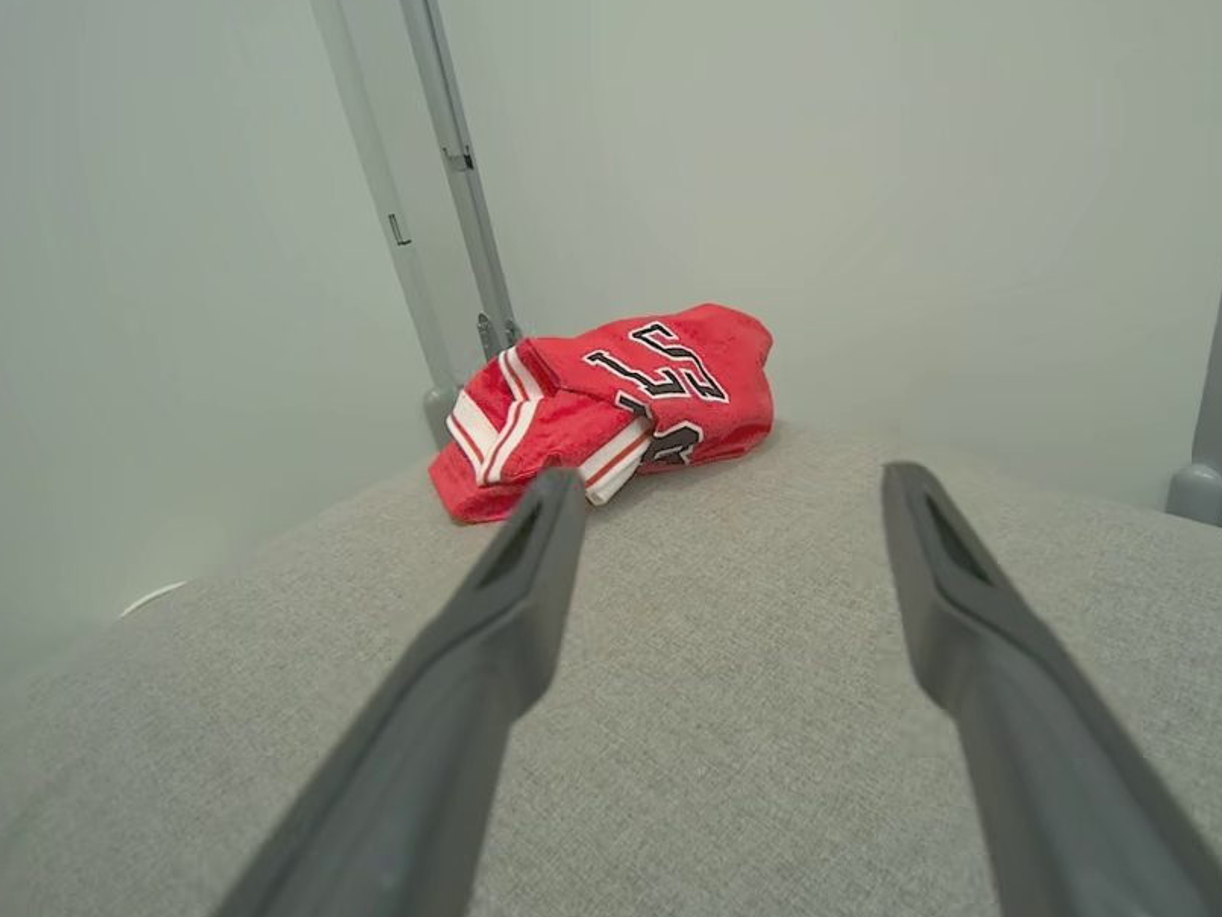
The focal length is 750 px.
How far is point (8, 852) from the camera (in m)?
0.270
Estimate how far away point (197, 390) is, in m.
0.761
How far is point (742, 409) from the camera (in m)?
0.434
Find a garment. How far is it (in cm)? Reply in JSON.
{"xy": [608, 406], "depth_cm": 40.5}
